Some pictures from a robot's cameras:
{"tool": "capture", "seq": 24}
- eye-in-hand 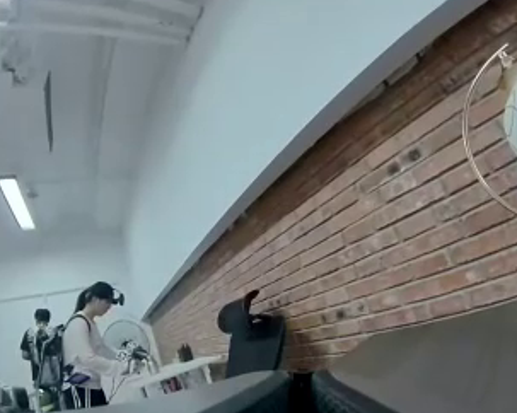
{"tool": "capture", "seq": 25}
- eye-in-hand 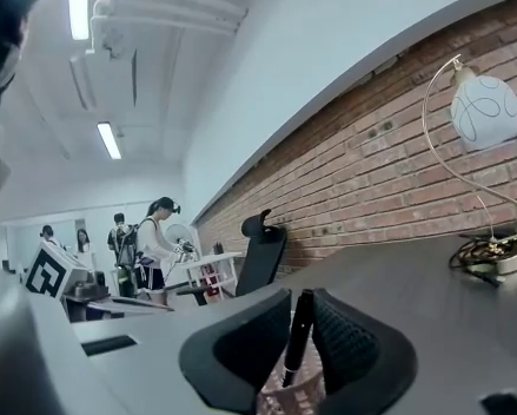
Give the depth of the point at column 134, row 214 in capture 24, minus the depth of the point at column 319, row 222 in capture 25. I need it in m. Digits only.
2.40
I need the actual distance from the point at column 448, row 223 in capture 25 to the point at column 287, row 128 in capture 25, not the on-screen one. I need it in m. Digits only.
0.86
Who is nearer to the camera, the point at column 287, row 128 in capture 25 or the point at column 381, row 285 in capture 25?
point at column 381, row 285 in capture 25
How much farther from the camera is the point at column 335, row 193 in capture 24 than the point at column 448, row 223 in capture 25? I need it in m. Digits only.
0.49
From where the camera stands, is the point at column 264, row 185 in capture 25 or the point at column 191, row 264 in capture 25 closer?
point at column 264, row 185 in capture 25
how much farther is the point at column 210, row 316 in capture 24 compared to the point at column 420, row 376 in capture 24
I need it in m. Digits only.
1.47
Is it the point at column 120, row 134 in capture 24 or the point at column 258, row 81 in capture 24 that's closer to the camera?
point at column 258, row 81 in capture 24
